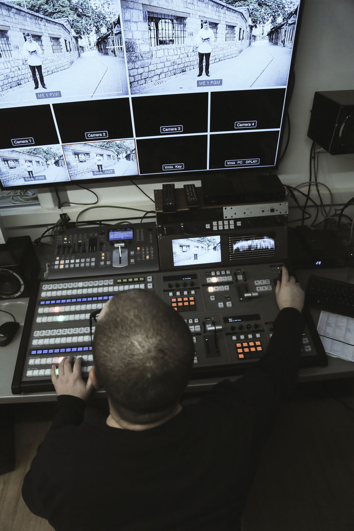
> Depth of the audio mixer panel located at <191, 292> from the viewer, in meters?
The depth is 1.472 meters.
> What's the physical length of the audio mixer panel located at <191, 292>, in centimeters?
It's 89.0 centimeters long.
